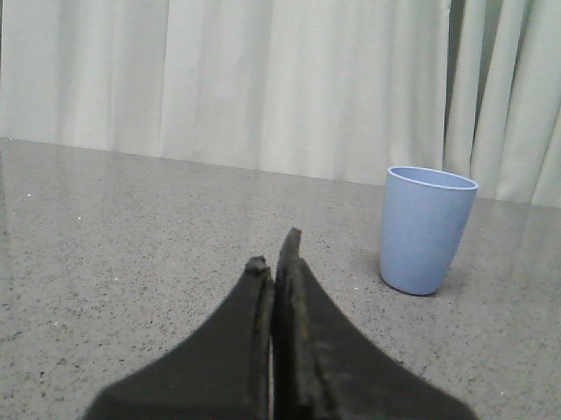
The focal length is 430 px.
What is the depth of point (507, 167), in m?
0.802
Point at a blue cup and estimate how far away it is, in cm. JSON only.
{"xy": [427, 205], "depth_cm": 35.9}
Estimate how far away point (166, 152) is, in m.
0.790
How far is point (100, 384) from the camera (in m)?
0.240
